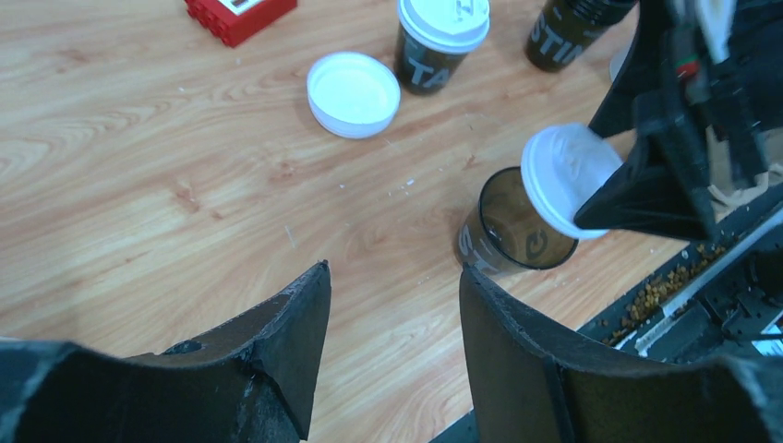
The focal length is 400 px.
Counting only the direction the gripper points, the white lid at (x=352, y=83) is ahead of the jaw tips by 0.285 m.
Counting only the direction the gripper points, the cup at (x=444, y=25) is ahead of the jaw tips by 0.283 m.
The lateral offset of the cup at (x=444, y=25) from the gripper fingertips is 0.042 m to the right.
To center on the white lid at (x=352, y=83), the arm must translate left.
